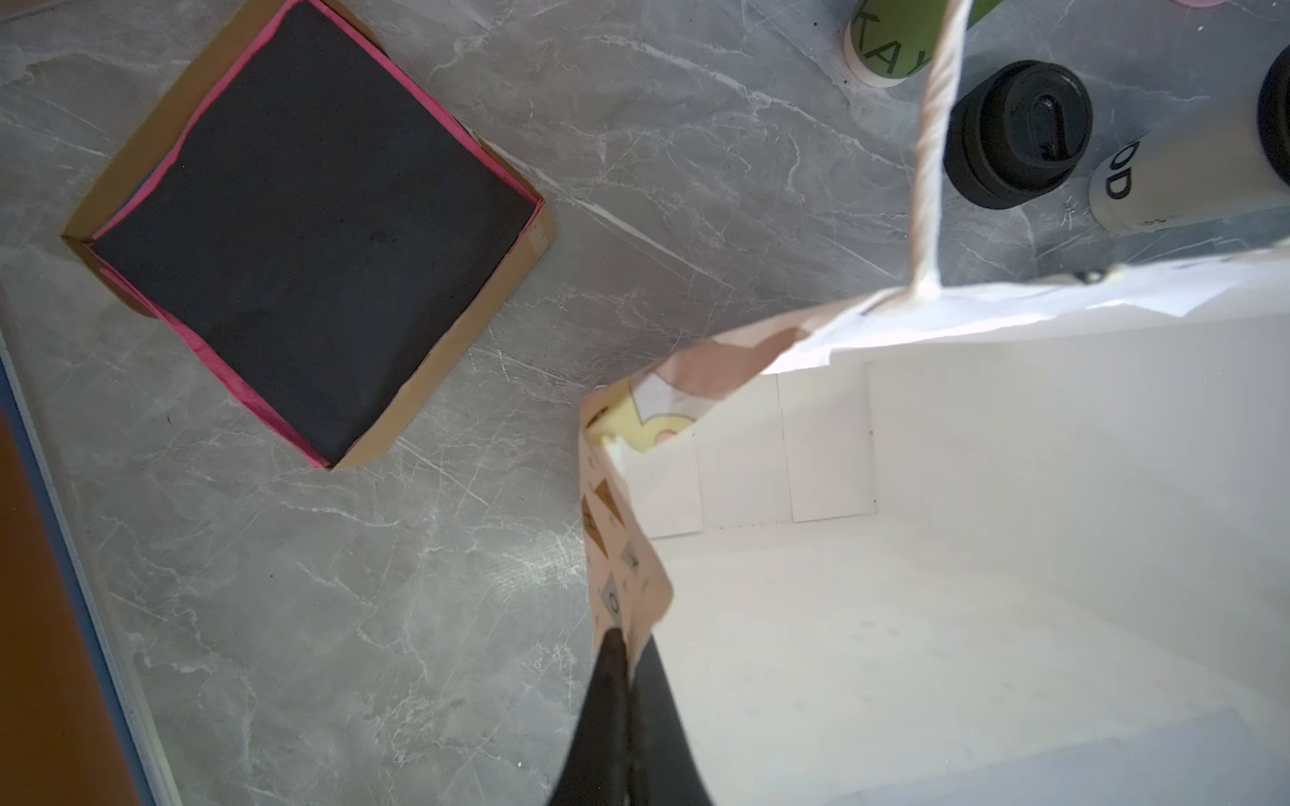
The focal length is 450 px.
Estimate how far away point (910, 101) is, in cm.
34.9
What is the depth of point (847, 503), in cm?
33.3
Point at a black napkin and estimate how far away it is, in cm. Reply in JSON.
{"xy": [314, 231], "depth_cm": 28.3}
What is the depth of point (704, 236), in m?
0.341
